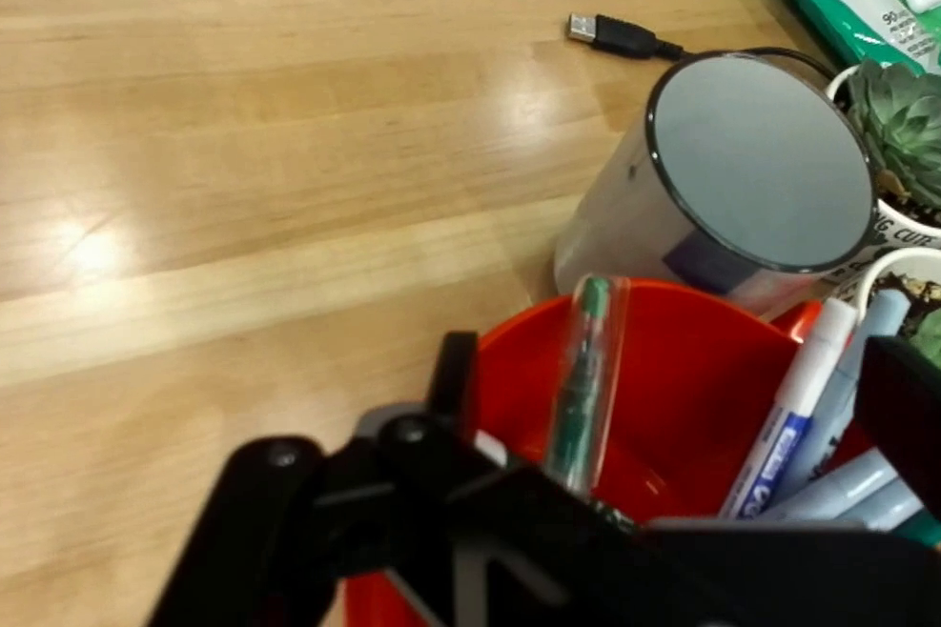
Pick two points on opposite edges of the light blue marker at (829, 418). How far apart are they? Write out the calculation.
Physical size ≈ 6.3 cm
Endpoints: (788, 497), (897, 291)
Size in the image = √((897 − 788)² + (497 − 291)²) = 233 px
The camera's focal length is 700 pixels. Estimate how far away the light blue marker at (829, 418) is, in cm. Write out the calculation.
Distance from the camera = focal length × physical size / size in the image = 700 × 6.3 / 233 = 18.9 cm
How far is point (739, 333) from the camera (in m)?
0.20
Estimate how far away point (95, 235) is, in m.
0.23
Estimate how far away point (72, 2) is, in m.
0.26
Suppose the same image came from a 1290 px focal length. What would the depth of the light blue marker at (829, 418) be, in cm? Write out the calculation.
Distance from the camera = focal length × physical size / size in the image = 1290 × 6.3 / 233 = 34.9 cm
